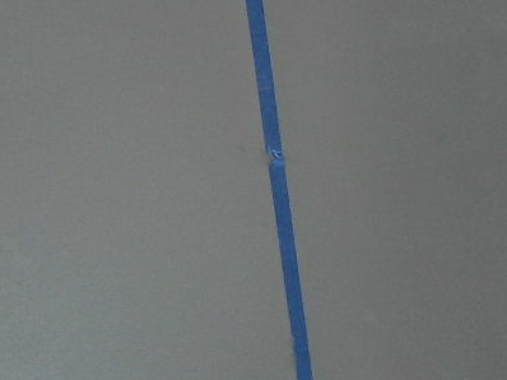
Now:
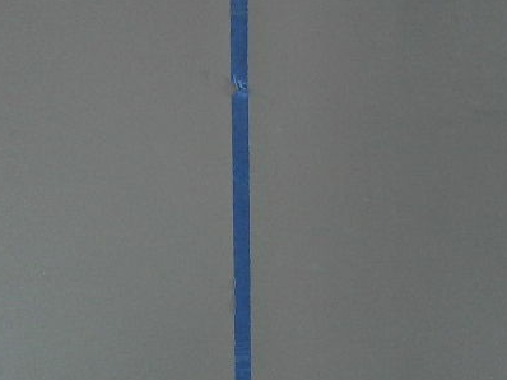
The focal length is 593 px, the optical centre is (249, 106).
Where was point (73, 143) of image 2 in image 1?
[131, 225]
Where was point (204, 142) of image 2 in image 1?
[249, 210]
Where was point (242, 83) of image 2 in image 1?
[277, 152]
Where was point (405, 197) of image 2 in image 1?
[451, 240]
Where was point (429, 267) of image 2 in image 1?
[484, 305]
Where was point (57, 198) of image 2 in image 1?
[124, 276]
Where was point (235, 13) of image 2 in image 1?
[262, 88]
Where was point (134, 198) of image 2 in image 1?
[192, 269]
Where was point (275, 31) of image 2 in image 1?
[303, 99]
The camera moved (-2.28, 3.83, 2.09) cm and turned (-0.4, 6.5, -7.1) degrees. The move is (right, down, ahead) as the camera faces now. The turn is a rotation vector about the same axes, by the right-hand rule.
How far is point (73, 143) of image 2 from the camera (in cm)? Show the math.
Same point in image 1: (131, 225)
Lens distortion: small
With the camera's turn undone = (131, 225) rotated by (0.4, -6.5, 7.1) degrees = (45, 204)
Shift in y = 204 - 143 = 61 px
Pixels from centre = 204 - 106 = 98 px
Depth = (focal length * move down - pixels from centre * move ahead) / shift = (593 * 3.83 - 98 * 2.09) / 61 = (2271.19 - 204.82) / 61 = 2066.37 / 61 = 33.9 cm
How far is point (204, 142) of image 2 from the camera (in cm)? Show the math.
Same point in image 1: (249, 210)
Lens distortion: small
With the camera's turn undone = (249, 210) rotated by (0.4, -6.5, 7.1) degrees = (169, 202)
Shift in y = 202 - 142 = 60 px
Pixels from centre = 202 - 106 = 96 px
Depth = (focal length * move down - pixels from centre * move ahead) / shift = (593 * 3.83 - 96 * 2.09) / 60 = (2271.19 - 200.64) / 60 = 2070.55 / 60 = 34.5 cm
